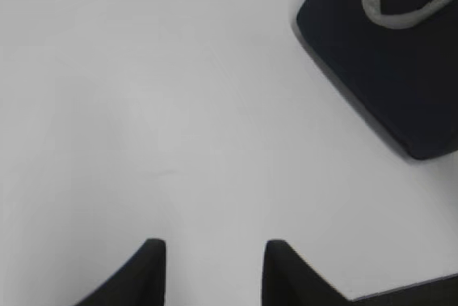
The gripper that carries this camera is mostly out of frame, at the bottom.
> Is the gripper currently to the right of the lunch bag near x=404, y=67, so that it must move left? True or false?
false
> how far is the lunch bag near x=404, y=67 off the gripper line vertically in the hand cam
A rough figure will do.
up 3 centimeters
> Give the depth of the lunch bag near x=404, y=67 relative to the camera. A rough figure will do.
40 centimeters
